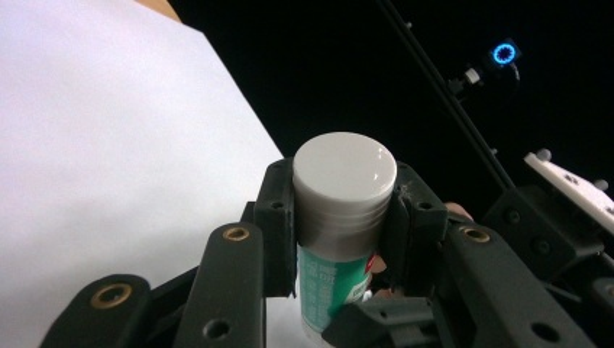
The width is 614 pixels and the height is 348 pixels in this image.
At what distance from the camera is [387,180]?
0.084m

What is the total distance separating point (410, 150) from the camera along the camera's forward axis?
3.495 ft

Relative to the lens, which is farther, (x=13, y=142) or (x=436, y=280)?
(x=13, y=142)

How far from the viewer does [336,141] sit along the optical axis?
0.099m

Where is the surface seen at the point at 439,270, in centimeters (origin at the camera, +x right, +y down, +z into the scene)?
(3.1, 2.3, 7.4)

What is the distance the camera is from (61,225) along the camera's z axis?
17.1 centimetres

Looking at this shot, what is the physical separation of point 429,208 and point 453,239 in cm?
1.1

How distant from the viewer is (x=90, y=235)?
0.593 feet

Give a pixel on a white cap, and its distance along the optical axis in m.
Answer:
[343,174], 0.087 m

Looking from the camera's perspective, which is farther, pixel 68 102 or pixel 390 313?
pixel 68 102

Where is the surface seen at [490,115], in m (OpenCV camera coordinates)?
(0.589, -0.190, 1.007)

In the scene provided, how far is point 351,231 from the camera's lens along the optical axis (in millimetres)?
87

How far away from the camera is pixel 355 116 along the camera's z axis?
3.615 ft

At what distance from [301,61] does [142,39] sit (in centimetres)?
83.5

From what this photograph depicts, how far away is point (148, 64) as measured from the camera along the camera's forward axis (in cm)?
33.1

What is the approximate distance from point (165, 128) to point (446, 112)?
37.10 inches

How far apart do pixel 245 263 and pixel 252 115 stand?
0.455 meters

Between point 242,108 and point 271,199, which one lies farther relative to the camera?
point 242,108
